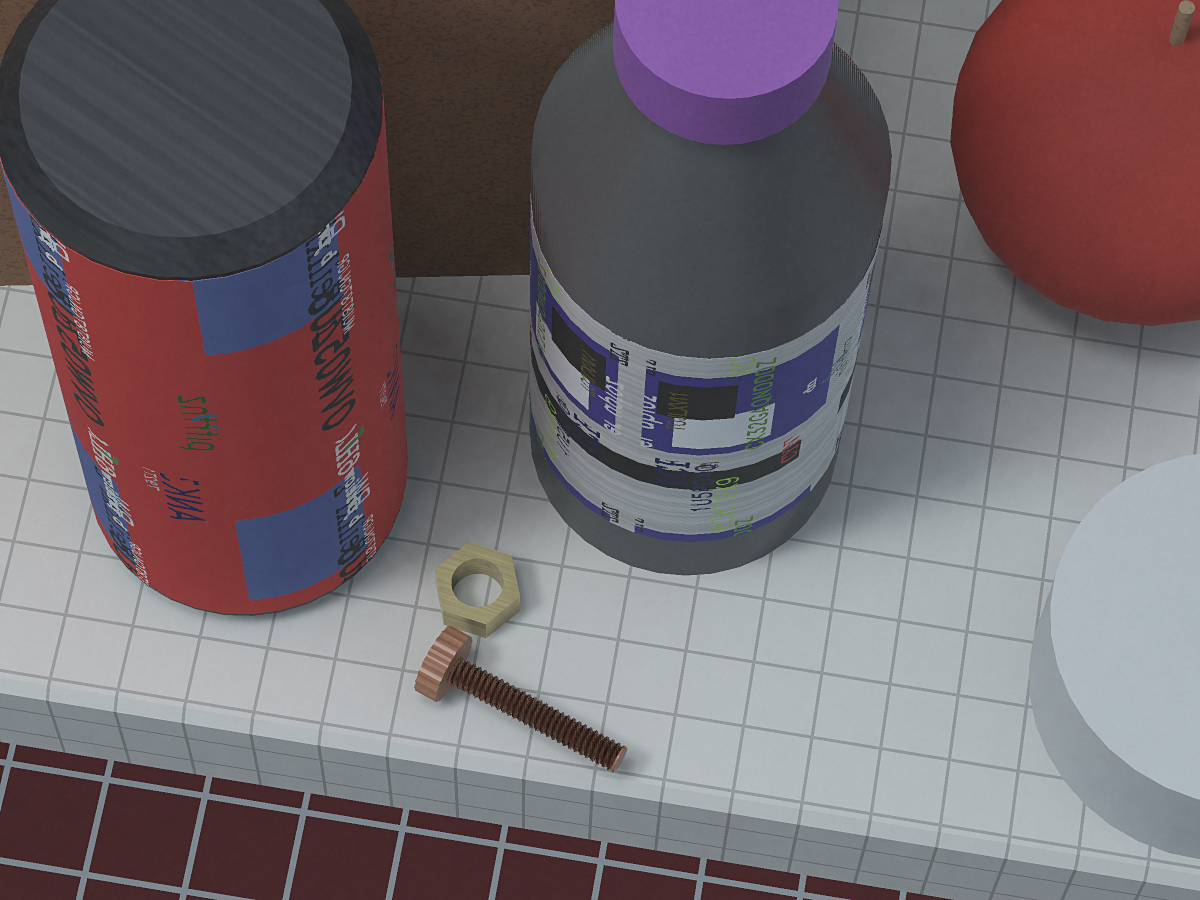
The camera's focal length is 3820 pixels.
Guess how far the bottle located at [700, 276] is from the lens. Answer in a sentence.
That's 53.8 centimetres.
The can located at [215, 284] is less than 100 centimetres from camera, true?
Yes
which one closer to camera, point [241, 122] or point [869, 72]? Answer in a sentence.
Point [241, 122] is closer.
